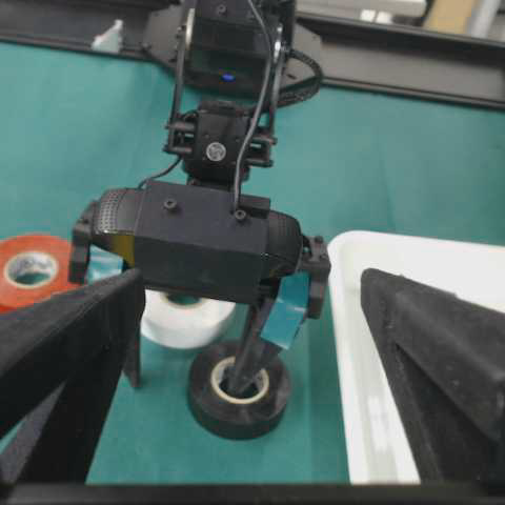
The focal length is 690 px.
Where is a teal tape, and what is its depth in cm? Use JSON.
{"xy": [288, 310], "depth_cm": 34.6}
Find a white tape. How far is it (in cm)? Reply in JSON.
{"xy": [175, 325], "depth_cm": 43.7}
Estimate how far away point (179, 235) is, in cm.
30.4
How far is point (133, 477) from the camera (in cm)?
37.4
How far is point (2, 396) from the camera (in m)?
0.089
